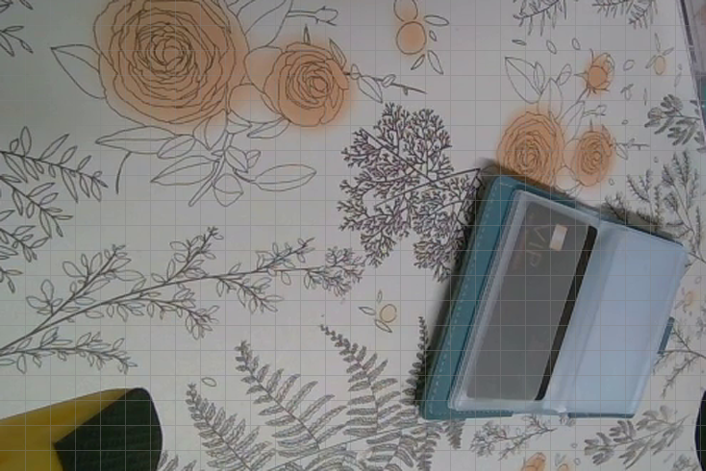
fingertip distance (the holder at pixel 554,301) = 17 cm
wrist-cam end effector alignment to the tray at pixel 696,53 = 15 cm to the right, 2 cm up
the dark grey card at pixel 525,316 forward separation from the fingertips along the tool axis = 13 cm
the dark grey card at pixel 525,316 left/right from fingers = 5 cm to the right
